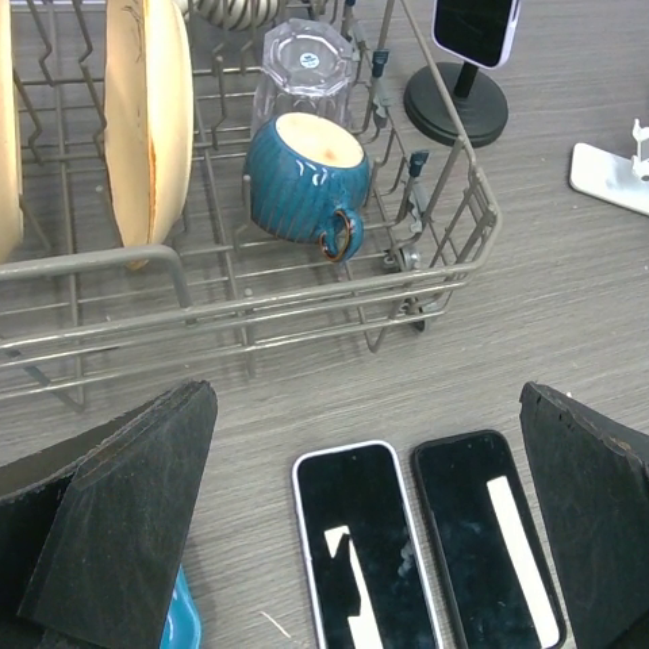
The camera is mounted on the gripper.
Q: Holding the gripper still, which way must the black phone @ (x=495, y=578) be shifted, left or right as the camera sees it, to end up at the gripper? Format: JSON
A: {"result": "left"}
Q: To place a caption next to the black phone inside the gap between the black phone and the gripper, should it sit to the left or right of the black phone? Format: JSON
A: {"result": "left"}
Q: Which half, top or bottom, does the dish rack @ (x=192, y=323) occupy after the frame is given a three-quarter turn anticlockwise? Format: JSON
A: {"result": "top"}
